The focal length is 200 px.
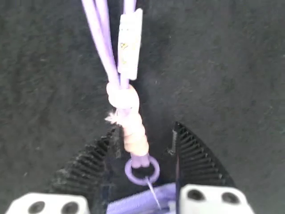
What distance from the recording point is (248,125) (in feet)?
0.492

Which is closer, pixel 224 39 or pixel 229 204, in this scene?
pixel 229 204

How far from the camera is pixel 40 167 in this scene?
14.4 centimetres

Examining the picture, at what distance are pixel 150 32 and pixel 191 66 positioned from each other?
0.033 m

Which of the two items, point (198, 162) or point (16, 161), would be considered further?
point (16, 161)

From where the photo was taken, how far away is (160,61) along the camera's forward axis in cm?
12.5

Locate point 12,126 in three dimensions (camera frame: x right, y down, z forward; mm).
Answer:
(-84, 13, 133)

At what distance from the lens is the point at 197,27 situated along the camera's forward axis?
0.396ft

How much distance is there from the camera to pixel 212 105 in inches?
5.52

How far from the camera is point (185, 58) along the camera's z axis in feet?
0.414

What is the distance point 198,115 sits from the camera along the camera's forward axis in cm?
14.2

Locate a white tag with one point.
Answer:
(129,42)

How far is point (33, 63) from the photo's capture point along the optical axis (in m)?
0.119

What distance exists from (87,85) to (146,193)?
99 mm

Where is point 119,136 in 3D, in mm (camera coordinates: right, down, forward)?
(-12, 19, 120)

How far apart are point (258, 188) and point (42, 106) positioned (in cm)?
18.8

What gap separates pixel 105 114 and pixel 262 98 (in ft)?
0.364

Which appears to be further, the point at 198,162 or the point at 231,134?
the point at 231,134
